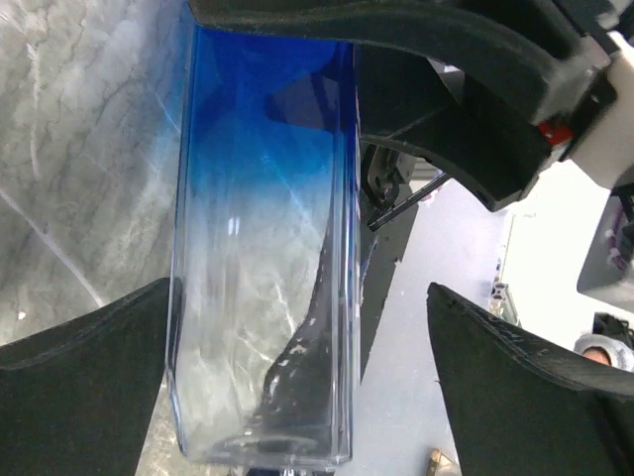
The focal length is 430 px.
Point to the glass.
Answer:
[264,248]

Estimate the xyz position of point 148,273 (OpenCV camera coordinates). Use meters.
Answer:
(-0.077, 0.016, 0.196)

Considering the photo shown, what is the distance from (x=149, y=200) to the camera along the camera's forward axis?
194mm

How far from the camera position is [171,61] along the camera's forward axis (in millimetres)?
198

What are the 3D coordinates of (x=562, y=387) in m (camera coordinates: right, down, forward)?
(0.038, 0.023, 0.066)

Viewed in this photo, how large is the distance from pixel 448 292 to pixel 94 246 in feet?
0.46

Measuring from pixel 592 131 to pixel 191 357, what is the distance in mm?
141

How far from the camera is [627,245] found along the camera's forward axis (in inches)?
4.18

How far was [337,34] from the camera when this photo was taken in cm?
12.8

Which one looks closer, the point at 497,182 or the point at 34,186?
the point at 34,186

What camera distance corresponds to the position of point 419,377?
0.47 metres

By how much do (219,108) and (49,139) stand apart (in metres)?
0.07

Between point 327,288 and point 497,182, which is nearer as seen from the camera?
point 327,288

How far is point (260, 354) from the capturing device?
0.452ft

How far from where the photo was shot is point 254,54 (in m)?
0.15

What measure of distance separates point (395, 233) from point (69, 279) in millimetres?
285

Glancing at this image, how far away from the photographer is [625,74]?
0.11 m
